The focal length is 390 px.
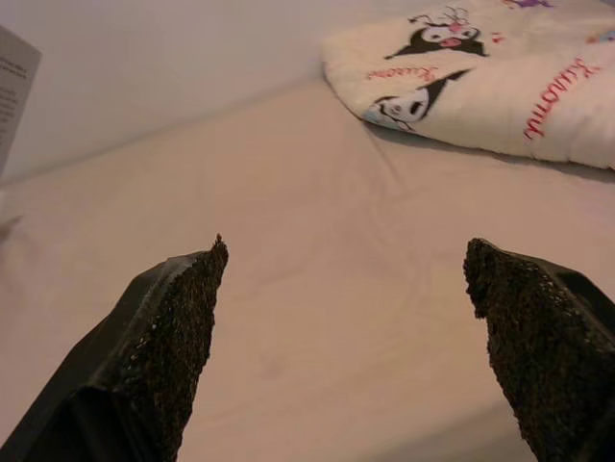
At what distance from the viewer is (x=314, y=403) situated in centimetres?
38.9

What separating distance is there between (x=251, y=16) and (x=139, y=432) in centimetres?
96.2

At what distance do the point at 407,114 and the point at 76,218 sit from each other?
2.192 feet

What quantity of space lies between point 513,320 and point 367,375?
13.40 inches

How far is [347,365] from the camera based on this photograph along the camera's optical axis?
40.9cm

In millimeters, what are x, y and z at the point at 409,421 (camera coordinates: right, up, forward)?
(96, -178, 360)

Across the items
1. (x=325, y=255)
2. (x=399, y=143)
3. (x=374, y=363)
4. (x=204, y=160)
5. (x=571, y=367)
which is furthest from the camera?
(x=204, y=160)

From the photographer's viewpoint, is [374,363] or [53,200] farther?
[53,200]

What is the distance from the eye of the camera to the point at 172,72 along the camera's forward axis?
902mm

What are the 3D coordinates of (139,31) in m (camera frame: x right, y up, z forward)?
(-0.360, 0.428, 0.841)

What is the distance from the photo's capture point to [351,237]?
540mm

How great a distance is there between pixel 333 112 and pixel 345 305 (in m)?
0.484

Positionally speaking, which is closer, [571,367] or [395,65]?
[571,367]

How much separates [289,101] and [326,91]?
86mm

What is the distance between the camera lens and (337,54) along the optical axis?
905mm

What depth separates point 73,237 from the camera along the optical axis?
0.752 metres

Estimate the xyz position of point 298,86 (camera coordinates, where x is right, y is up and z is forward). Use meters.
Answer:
(-0.018, 0.348, 0.951)

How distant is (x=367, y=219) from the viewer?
0.557 metres

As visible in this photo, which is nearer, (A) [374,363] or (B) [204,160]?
(A) [374,363]

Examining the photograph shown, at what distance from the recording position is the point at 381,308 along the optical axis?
0.448m

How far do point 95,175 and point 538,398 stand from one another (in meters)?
0.951

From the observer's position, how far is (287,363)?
426 mm

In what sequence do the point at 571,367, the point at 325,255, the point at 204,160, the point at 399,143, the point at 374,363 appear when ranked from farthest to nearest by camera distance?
1. the point at 204,160
2. the point at 399,143
3. the point at 325,255
4. the point at 374,363
5. the point at 571,367
